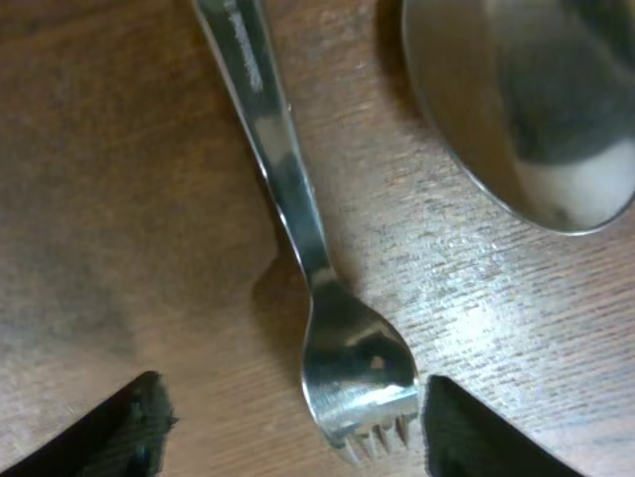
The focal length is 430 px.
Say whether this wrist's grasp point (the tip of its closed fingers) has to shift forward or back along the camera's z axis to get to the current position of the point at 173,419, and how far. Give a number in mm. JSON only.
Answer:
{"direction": "forward", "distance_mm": 18}

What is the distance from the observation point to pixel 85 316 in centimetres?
9.6

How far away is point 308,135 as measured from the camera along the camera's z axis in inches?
3.55

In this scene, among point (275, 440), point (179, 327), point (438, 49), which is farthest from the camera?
point (275, 440)

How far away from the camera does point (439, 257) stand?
0.109 meters

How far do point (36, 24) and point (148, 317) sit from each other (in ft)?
0.208

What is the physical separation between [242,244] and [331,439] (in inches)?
2.08

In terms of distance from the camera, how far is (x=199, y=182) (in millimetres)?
89

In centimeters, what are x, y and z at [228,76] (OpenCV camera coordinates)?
(-1.7, -3.1, 8.2)

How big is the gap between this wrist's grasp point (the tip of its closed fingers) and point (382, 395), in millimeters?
23

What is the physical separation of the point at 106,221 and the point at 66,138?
0.018 metres

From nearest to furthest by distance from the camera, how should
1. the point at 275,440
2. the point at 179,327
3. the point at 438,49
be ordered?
the point at 438,49 < the point at 179,327 < the point at 275,440

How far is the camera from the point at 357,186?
97 mm

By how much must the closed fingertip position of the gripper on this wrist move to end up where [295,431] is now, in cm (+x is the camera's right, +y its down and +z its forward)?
(-0.1, 2.1, 2.8)

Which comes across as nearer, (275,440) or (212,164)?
(212,164)

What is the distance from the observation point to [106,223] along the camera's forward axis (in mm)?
89

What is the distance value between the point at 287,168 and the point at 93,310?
55mm

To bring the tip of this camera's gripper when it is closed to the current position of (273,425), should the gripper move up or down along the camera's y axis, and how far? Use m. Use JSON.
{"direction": "down", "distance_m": 0.018}

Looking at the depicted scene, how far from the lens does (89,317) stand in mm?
96

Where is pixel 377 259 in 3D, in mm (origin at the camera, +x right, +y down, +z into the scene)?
(14, 5, 106)

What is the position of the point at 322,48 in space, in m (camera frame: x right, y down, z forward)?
(0.001, -0.037, 0.084)

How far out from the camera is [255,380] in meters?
0.113

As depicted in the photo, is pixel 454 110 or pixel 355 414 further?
pixel 355 414

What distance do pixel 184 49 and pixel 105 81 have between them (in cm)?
1.6

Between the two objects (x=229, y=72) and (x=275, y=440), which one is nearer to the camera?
(x=229, y=72)

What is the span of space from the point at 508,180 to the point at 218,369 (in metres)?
0.080

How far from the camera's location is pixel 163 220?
0.298 feet
